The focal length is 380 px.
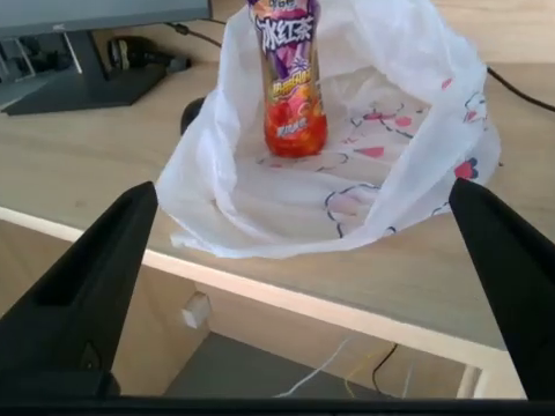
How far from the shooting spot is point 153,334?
111.9cm

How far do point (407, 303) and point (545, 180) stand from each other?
185 millimetres

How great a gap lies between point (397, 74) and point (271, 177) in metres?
0.198

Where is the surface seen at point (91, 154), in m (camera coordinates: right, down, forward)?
(-0.230, -0.067, 0.473)

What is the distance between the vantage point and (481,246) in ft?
0.338

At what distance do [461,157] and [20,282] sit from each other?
81.4 centimetres

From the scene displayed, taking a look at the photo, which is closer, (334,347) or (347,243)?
(347,243)

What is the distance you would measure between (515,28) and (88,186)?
1.962 feet

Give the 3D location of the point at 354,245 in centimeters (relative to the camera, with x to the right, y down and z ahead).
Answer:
(5.2, 2.5, 25.5)

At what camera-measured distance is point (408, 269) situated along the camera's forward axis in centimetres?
25.1

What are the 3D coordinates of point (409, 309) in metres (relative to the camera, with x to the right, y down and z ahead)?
(0.080, 0.061, 0.229)

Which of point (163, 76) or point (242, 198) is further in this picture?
point (163, 76)

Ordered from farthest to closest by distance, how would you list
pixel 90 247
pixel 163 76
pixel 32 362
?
pixel 163 76, pixel 90 247, pixel 32 362

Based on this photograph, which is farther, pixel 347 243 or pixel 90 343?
pixel 347 243

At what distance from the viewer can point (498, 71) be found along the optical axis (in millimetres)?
535

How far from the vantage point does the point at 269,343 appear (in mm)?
1293

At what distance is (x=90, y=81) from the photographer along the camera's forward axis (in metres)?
0.712

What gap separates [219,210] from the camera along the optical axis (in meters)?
0.301

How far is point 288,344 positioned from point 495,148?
3.535ft

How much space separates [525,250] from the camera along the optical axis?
87 millimetres

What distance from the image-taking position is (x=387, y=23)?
0.412m

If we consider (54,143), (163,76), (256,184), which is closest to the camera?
(256,184)

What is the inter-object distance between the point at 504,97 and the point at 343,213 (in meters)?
0.310
